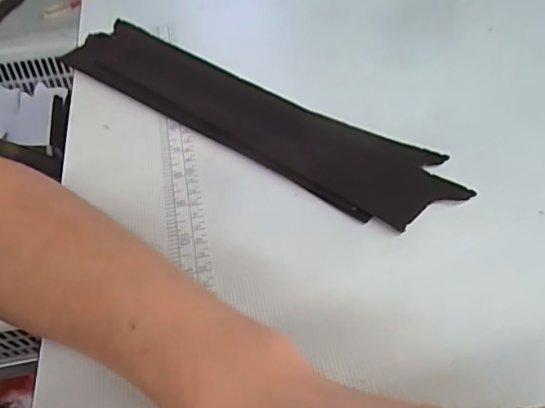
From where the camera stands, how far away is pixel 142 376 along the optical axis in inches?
7.39

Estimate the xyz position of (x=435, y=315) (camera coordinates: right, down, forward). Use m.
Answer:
(0.079, 0.054, 0.240)

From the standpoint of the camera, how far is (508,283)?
250 mm

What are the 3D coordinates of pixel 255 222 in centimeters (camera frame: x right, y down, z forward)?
(-1.0, 1.0, 28.1)

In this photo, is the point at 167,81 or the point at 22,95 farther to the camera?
the point at 22,95

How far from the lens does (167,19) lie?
0.558 m

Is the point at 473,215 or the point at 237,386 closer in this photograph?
the point at 237,386

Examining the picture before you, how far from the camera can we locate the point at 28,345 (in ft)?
1.557

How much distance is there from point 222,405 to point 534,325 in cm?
15.5

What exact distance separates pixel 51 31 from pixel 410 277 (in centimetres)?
158.9

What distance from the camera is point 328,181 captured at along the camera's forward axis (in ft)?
0.963

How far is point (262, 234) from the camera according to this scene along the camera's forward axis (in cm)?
27.5

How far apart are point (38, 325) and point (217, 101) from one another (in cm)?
18.9

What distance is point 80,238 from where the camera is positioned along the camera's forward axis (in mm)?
221

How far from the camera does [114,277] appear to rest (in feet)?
0.681

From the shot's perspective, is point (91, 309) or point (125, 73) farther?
point (125, 73)

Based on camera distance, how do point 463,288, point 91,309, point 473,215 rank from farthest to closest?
1. point 473,215
2. point 463,288
3. point 91,309

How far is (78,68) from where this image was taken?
0.398 m

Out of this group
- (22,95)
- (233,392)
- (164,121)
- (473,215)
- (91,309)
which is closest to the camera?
(233,392)

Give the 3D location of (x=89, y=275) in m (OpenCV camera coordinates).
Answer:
(-0.076, 0.030, 0.207)

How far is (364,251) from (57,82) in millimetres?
603

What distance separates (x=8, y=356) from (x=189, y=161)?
0.315 metres
